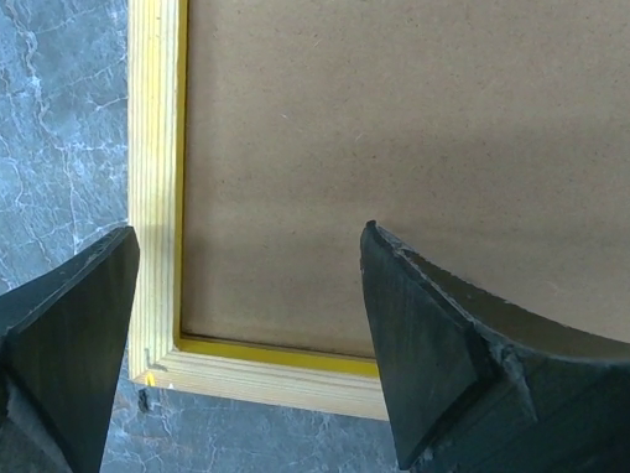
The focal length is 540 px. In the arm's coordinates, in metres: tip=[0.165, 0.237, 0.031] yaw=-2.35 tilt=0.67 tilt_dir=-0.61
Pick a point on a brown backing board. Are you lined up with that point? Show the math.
Brown backing board: at (484, 58)
Where the gripper would land if lowered vertically: (255, 219)
Error right in the picture ~ 0.063 m
Error up in the picture ~ 0.048 m
Picture right, in the arm's axes = (cos(yaw), sin(yaw)) = (cos(-2.35), sin(-2.35)) = (-0.703, -0.711)
Picture up, in the arm's axes = (-sin(yaw), cos(yaw)) = (0.711, -0.703)
Move = error right * picture right + error up * picture up = 0.063 * (-0.703, -0.711) + 0.048 * (0.711, -0.703) = (-0.010, -0.079) m
New position = tip + move = (0.165, 0.237) + (-0.010, -0.079) = (0.155, 0.158) m
Length of the move = sqrt((-0.010)**2 + (-0.079)**2) = 0.080 m
Lined up (within 0.02 m)? 0.080 >= 0.02, so no
